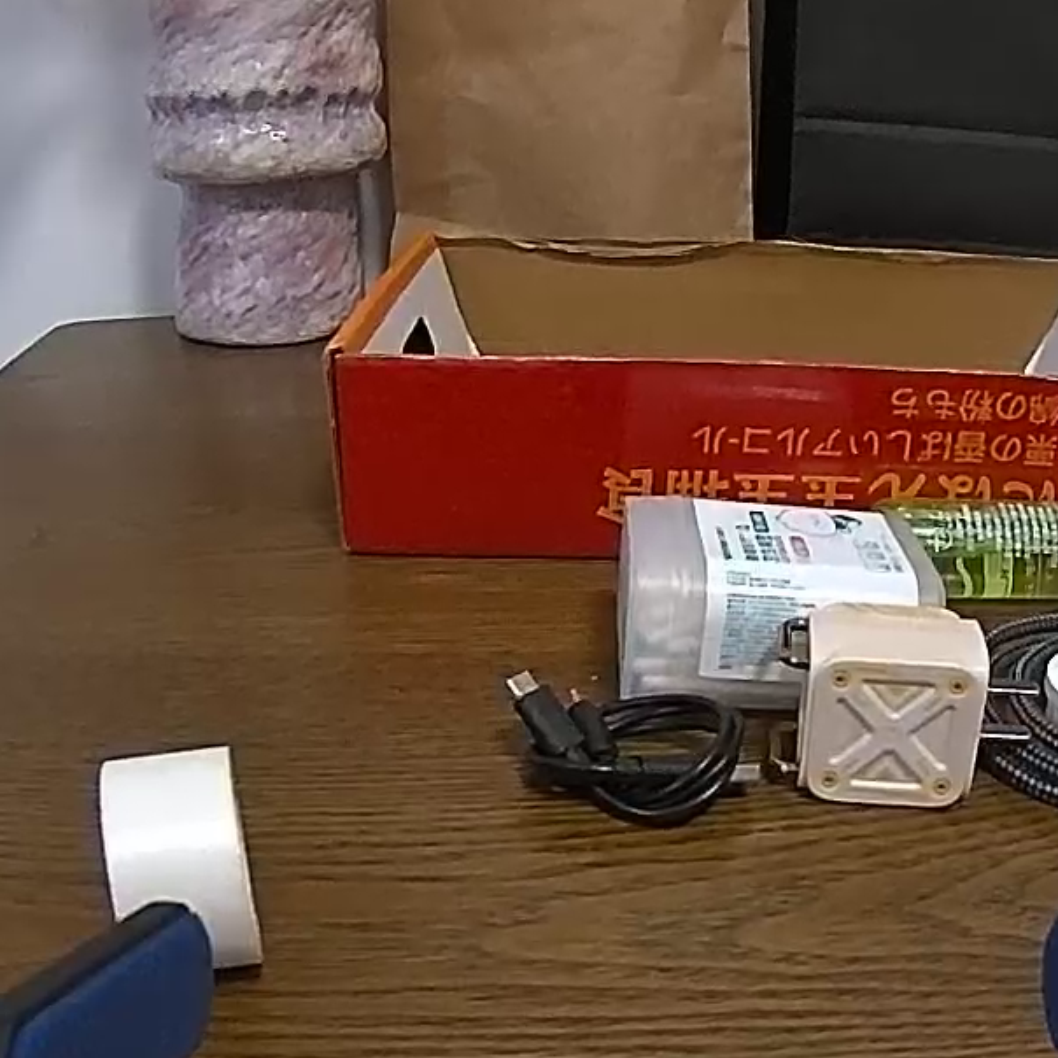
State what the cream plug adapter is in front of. The cream plug adapter is in front of the clear container with a white label.
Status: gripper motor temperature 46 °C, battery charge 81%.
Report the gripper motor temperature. 46 °C
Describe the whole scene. A dark wooden table holds a roll of white tape, a coiled black cable, a cream plug adapter, a clear labelled container and a yellow-green item. Behind them are an open red box with upside-down Japanese text, a brown paper surface and a mottled pinkish pillar-like object. Blue gripper fingers show at the lower edges of the view.
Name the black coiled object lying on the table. A charging cable
Camera-wise, the open red cardboard box near 806,461 or the brown paper bag near 570,55, which is closer? The open red cardboard box is the nearer one.
